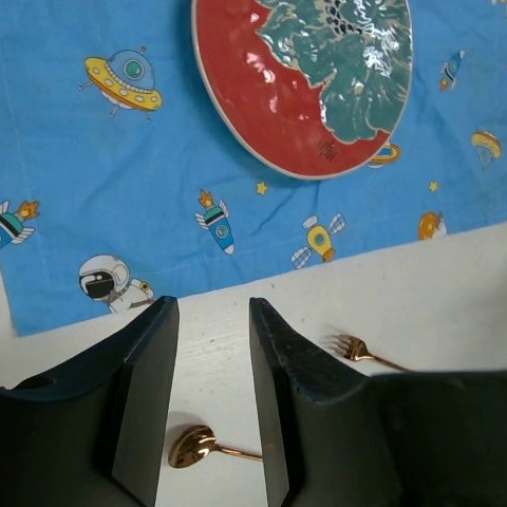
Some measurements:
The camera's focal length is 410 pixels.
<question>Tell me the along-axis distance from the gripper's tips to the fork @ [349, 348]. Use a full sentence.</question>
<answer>Ignoring sideways offset, the fork @ [349, 348] is ahead of the fingertips along the tool axis by 11.1 cm.</answer>
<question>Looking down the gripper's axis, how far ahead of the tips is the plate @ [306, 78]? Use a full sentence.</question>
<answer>Measured along the approach axis, the fingertips are short of the plate @ [306, 78] by 25.7 cm.</answer>
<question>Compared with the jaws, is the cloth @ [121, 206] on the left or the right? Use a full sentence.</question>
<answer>To center on the cloth @ [121, 206], the arm must translate left.</answer>
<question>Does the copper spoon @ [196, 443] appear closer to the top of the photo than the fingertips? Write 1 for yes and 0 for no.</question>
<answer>0.</answer>
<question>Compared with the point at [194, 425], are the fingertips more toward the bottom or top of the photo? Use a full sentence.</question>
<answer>The fingertips are nearer the top of the photo than the point at [194, 425].</answer>
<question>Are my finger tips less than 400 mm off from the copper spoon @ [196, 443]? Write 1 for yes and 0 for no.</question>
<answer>1</answer>
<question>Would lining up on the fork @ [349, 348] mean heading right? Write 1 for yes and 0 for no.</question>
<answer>1</answer>
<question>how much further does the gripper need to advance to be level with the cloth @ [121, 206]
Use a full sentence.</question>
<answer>The axial distance from the jaws to the cloth @ [121, 206] is 14.2 cm.</answer>
